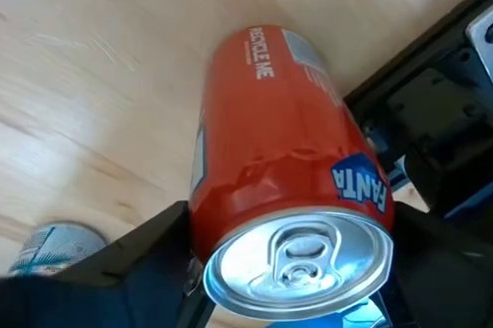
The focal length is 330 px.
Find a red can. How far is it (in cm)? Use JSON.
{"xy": [292, 199], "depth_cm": 7.9}
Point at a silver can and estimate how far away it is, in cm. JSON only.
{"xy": [64, 242], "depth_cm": 21.9}
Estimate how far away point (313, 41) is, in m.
0.17
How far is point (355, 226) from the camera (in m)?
0.09
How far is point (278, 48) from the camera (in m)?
0.13
